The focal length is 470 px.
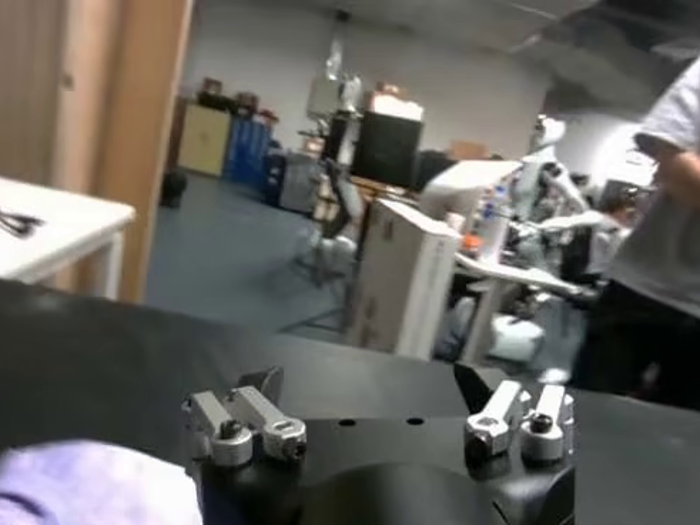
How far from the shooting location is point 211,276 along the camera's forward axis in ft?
10.50

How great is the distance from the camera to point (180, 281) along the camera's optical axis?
2948 mm

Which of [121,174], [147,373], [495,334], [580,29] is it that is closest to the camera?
[147,373]

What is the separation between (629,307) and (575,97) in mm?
6526

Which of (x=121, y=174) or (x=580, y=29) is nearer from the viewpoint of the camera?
(x=121, y=174)

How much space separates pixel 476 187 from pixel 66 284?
2.03 meters

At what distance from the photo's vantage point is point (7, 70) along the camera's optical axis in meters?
1.62

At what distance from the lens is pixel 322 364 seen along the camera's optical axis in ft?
1.90

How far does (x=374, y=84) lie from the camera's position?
265.86 inches

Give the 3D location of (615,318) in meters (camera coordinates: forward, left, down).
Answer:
(1.189, -0.680, 0.144)

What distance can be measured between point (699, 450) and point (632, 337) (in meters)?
0.61

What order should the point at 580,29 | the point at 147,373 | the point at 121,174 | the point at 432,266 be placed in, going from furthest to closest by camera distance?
the point at 580,29
the point at 121,174
the point at 432,266
the point at 147,373

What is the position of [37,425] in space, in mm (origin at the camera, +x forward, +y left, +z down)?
(366, 245, 128)

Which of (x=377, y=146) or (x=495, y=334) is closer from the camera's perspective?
(x=377, y=146)

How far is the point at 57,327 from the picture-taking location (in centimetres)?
50.9

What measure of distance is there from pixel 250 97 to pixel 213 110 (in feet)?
1.94

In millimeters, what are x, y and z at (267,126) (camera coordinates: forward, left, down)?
(6948, 1222, -2012)

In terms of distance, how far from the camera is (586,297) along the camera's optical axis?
5.471ft

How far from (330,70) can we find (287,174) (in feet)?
5.59

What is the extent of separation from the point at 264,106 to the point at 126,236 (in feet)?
17.39

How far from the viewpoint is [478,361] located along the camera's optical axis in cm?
166.4

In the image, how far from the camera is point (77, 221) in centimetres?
93.3

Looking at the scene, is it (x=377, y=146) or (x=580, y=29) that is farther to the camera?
(x=580, y=29)
